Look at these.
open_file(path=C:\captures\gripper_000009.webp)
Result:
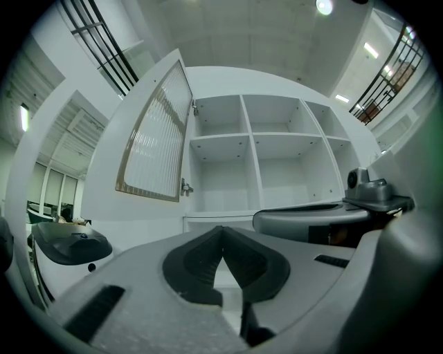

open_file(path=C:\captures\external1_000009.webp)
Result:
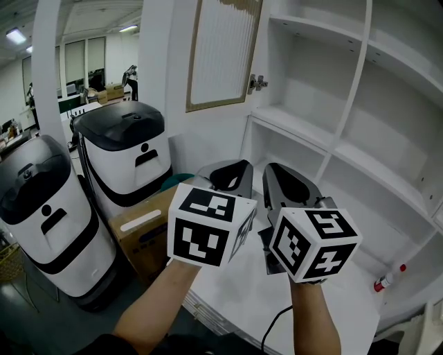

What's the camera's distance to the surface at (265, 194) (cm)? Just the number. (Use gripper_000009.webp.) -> 56.8
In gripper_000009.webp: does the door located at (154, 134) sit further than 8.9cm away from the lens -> Yes.
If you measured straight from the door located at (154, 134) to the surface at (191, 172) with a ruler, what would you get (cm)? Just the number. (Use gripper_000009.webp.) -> 25.5
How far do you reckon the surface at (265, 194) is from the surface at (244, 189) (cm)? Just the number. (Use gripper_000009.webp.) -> 13.1
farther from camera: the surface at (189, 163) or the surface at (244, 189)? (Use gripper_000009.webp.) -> surface at (244, 189)
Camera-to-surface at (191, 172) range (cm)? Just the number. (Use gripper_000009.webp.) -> 45.6
